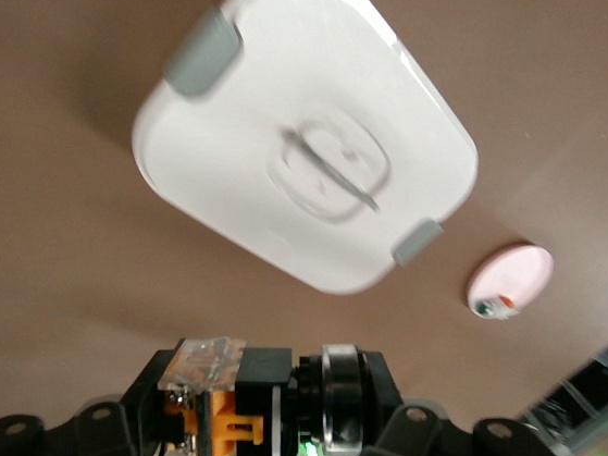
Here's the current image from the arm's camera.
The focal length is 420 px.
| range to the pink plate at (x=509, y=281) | 33.4 inches. |
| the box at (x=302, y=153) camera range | 15.1 inches. |
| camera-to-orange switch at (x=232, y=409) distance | 4.8 inches. |
